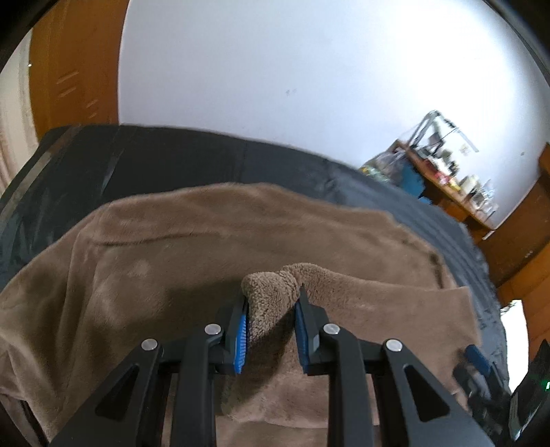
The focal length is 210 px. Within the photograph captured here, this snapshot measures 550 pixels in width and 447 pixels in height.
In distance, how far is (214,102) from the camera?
1.117 m

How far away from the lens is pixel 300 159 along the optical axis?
0.358 metres

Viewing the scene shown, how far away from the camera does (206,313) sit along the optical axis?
15.0 cm

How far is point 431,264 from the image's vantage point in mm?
277

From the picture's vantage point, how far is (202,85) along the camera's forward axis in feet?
3.326

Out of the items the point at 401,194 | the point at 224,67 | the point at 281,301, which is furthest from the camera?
the point at 224,67

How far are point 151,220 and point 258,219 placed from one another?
103mm

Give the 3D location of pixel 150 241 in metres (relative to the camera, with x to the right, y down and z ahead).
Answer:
(-0.104, 0.005, 0.160)

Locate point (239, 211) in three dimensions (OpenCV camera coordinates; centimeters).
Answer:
(-3.0, -2.3, 20.0)

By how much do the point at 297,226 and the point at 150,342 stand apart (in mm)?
176

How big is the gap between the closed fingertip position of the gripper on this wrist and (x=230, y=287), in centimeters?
5.0

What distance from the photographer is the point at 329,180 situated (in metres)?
0.347

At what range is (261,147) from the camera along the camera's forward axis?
1.143 ft

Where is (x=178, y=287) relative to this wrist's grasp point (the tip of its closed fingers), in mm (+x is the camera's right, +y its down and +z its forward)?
(-73, 7, 23)

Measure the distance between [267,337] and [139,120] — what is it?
166.5cm

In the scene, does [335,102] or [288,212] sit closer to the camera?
[288,212]

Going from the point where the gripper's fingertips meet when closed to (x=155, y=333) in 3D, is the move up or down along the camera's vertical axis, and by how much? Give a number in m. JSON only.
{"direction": "down", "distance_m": 0.039}

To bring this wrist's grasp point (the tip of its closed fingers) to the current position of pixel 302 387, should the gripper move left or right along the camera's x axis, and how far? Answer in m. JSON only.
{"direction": "right", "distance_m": 0.026}

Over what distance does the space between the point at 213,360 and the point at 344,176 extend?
381 millimetres

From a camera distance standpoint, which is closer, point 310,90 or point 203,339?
point 203,339

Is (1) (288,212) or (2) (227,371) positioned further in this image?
(1) (288,212)

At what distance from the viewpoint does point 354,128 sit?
126.2 cm

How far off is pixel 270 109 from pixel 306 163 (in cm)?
107.1

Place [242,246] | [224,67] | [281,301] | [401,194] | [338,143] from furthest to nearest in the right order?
1. [338,143]
2. [224,67]
3. [401,194]
4. [242,246]
5. [281,301]

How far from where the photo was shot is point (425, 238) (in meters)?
0.333

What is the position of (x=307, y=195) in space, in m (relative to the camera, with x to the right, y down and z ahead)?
(0.055, -0.059, 0.299)

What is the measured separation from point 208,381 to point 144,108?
1629 millimetres
